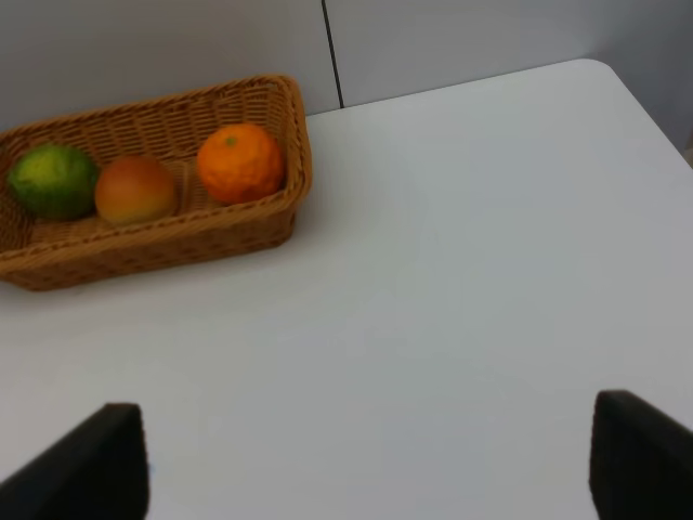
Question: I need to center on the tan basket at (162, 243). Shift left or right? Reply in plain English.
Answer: To bring the tool in line with the tan basket at (162, 243), nudge it left.

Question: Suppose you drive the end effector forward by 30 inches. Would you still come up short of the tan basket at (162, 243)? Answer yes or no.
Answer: no

